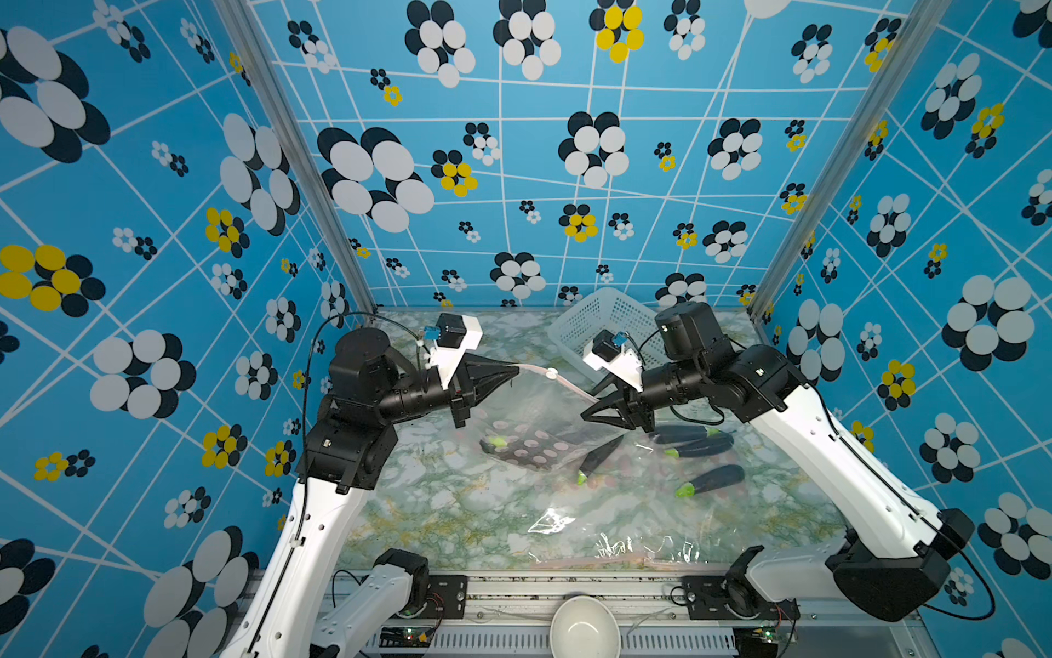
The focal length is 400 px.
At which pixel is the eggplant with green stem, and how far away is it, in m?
(727, 474), 0.889 m
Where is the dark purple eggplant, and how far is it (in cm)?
(712, 447), 91.0 cm
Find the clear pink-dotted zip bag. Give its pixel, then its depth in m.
(714, 494), 0.869 m
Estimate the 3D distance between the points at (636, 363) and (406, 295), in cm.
89.6
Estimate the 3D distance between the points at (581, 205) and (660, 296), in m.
0.41
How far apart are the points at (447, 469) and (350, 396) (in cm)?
52.4
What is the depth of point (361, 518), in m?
0.85
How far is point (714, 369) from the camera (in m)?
0.50
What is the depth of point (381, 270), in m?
1.16
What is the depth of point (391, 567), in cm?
64.7
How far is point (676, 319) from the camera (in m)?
0.51
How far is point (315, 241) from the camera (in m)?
0.98
